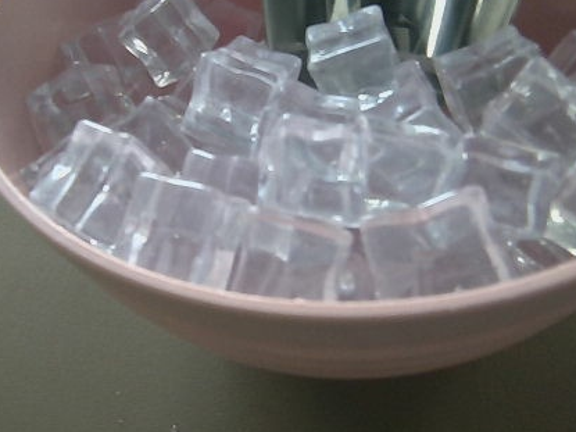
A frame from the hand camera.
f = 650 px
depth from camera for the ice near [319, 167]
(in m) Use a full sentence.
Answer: Relative to the camera, the ice near [319, 167] sits at a depth of 0.192 m.
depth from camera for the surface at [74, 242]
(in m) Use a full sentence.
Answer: Relative to the camera, the surface at [74, 242] sits at a depth of 0.150 m.
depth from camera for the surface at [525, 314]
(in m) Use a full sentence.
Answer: Relative to the camera, the surface at [525, 314] sits at a depth of 0.130 m.
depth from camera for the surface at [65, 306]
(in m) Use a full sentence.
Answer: Relative to the camera, the surface at [65, 306] sits at a depth of 0.255 m.
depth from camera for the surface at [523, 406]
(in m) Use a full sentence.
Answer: Relative to the camera, the surface at [523, 406] sits at a depth of 0.213 m.
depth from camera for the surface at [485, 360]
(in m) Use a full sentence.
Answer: Relative to the camera, the surface at [485, 360] sits at a depth of 0.221 m.
